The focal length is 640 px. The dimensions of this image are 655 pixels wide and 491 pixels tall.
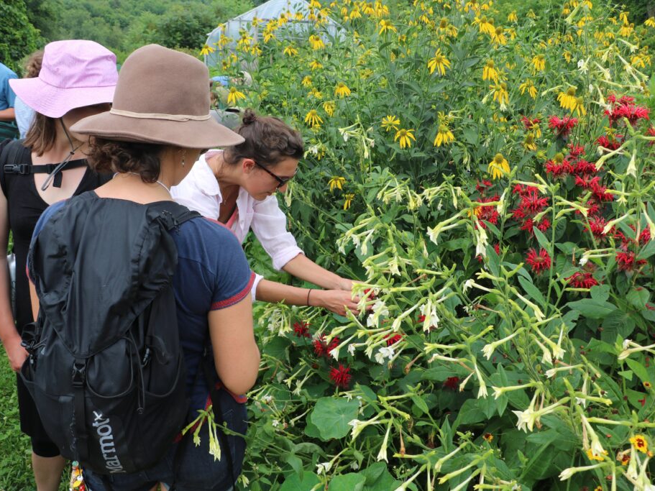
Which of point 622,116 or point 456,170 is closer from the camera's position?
point 622,116

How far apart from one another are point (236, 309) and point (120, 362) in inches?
10.8

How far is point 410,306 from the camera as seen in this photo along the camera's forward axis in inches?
76.8

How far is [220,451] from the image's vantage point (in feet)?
5.08

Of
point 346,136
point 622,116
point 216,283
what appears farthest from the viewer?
point 346,136

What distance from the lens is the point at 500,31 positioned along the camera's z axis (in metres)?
2.79

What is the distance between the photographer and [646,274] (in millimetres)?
1684

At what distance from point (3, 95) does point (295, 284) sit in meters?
4.31

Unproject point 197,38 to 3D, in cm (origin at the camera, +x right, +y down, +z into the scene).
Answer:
(-590, -939, 2921)

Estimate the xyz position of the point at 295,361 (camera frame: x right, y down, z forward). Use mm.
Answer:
(-116, 418, 2311)

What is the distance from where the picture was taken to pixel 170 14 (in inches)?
1249

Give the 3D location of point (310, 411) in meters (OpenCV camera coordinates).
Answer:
(-0.05, 0.55, 2.14)

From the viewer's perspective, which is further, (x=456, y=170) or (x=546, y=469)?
(x=456, y=170)

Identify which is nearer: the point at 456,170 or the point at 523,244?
the point at 523,244

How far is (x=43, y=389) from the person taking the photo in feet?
4.41

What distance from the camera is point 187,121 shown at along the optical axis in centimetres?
143

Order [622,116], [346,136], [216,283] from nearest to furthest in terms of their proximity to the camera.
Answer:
[216,283]
[622,116]
[346,136]

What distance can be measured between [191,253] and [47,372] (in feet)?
1.26

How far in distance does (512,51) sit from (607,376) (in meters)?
1.92

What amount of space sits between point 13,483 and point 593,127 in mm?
2922

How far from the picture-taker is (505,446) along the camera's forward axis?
1.68 m

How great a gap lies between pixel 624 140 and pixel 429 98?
77cm

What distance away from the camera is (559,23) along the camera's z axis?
3029 mm
